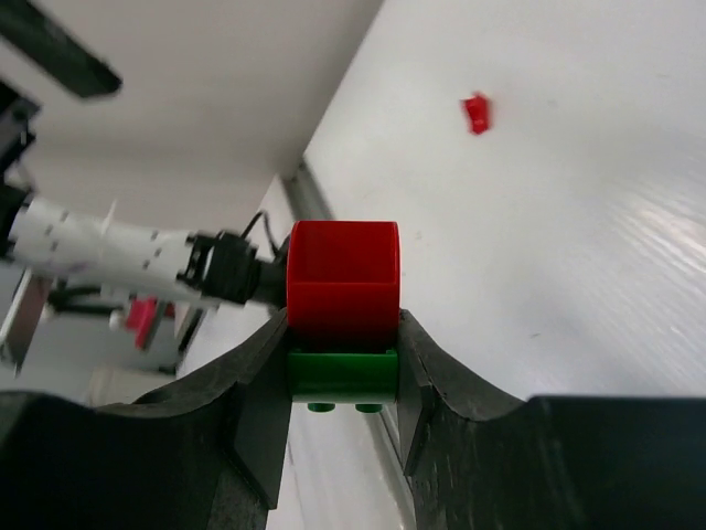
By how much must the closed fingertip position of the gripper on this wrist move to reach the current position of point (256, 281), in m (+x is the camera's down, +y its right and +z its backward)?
(0.005, -0.130, -0.404)

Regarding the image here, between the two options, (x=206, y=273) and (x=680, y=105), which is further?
(x=206, y=273)

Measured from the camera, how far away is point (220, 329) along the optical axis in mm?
870

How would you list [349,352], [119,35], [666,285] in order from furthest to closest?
[119,35] → [666,285] → [349,352]

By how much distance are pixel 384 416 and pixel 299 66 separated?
0.587 m

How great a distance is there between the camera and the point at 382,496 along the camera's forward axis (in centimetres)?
35.6

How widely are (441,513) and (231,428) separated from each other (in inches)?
1.47

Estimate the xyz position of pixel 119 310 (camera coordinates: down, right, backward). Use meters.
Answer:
(0.167, -0.828, -1.465)

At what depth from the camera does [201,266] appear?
50.9cm

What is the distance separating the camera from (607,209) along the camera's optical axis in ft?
0.887

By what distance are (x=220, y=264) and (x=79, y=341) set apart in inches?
100.82

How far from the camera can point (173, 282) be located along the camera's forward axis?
0.508 m

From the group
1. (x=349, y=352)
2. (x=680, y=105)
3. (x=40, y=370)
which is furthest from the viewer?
(x=40, y=370)

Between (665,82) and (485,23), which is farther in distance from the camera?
(485,23)

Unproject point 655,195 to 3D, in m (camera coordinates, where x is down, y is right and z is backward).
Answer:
(-0.038, 0.170, -0.248)

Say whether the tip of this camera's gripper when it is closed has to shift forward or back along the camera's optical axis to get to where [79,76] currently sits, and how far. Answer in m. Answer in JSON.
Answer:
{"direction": "forward", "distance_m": 0.020}

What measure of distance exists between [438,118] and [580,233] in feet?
0.726

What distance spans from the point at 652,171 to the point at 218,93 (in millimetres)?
658

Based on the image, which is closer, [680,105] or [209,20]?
[680,105]

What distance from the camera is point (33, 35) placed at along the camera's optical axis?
157 millimetres

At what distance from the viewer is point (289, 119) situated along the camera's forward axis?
2.530ft

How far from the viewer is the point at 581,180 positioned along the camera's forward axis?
0.291m

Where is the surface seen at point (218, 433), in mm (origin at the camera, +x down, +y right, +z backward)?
(27, -22, -67)

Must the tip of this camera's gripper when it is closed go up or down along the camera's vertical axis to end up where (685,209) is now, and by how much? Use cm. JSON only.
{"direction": "up", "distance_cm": 4.8}

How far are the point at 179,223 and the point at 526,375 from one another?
2.383ft

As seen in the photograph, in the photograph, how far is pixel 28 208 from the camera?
47.5 cm

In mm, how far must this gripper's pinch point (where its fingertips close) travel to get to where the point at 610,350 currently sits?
179
